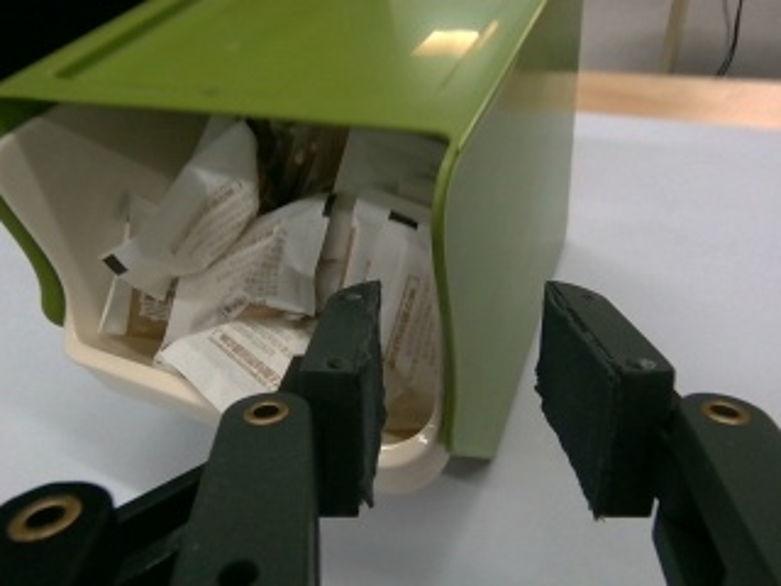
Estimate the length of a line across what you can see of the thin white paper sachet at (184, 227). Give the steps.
True size: about 5.5 cm
Endpoints: (139, 286), (253, 140)
Size in the image = sqrt((253 - 139)^2 + (286 - 140)^2) = 185 px
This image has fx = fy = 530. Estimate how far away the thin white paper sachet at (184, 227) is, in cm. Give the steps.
Distance = focal length * true size / size in the image = 530 * 5.5 / 185 = 15.8 cm
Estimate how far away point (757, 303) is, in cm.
21.3
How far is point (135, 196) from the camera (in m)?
0.17
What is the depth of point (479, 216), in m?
0.11
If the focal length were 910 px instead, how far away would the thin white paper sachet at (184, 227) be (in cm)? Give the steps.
Distance = focal length * true size / size in the image = 910 * 5.5 / 185 = 27.1 cm
